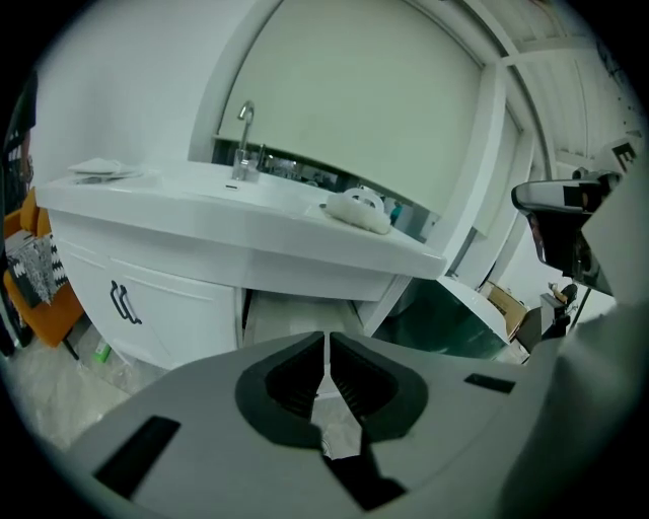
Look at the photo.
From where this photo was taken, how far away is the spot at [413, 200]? 89.9 cm.
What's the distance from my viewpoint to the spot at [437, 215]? 100.3 cm.
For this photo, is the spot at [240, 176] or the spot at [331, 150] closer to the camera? The spot at [240, 176].
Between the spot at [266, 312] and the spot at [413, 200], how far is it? 105.0 cm.
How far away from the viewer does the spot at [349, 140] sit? 66.4 cm.
